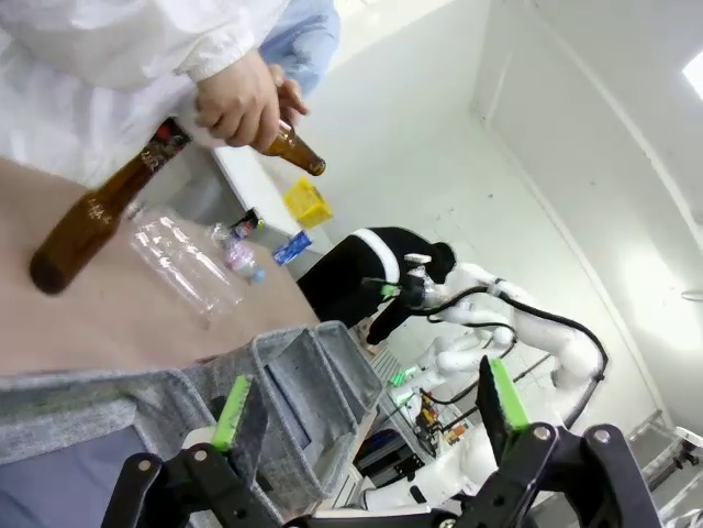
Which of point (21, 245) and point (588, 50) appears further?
point (588, 50)

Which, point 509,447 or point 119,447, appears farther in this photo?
point 119,447

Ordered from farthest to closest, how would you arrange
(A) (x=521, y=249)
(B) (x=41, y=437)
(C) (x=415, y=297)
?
(A) (x=521, y=249) > (C) (x=415, y=297) > (B) (x=41, y=437)

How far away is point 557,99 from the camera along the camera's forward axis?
2073mm

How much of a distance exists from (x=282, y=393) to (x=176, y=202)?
4.879 ft

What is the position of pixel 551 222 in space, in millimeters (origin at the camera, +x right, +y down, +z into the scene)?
(1792, -424, 3243)

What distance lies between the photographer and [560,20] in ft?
5.016

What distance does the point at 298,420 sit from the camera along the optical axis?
66.7 centimetres

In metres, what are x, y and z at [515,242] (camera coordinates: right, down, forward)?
(1.453, -0.244, 3.324)

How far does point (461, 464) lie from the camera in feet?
2.822

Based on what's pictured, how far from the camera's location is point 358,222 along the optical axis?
3.660 m

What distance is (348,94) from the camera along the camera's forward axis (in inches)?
81.43

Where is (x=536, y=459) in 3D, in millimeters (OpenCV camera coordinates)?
(42, 43, 78)

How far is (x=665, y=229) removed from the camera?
182.1 centimetres

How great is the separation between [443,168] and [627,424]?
3086 mm

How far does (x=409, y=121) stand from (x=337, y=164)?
2.055 ft

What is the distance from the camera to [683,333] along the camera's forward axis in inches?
83.48

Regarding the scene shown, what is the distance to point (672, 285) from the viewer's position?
201.7 centimetres

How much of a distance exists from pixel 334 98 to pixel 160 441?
6.670ft

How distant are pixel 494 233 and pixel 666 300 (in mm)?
1613

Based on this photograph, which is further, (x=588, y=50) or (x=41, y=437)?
(x=588, y=50)

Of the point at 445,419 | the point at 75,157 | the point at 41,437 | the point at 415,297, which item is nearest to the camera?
the point at 41,437

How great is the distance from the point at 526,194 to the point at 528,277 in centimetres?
74.8
